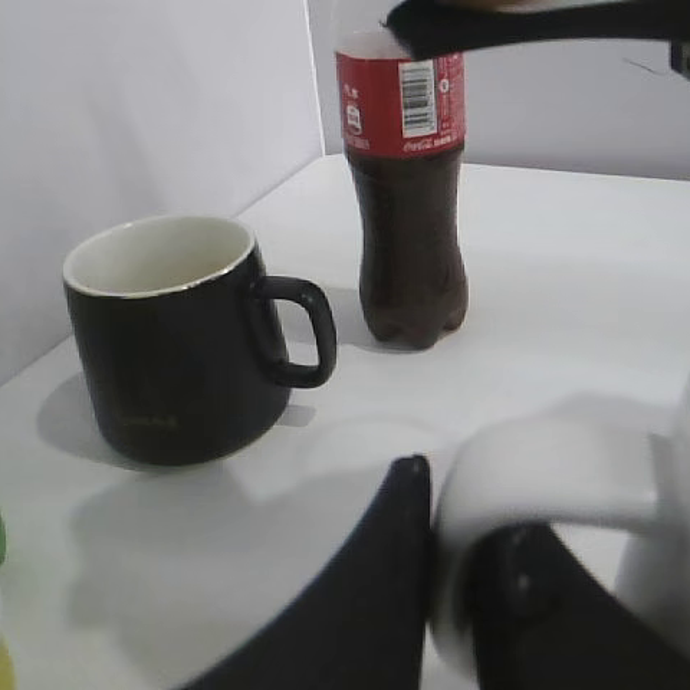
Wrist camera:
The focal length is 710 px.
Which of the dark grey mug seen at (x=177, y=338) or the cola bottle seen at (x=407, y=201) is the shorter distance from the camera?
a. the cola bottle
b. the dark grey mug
b.
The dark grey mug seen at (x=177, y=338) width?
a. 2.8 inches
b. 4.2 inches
b.
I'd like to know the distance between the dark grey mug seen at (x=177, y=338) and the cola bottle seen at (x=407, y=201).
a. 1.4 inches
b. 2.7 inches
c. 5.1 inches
c.
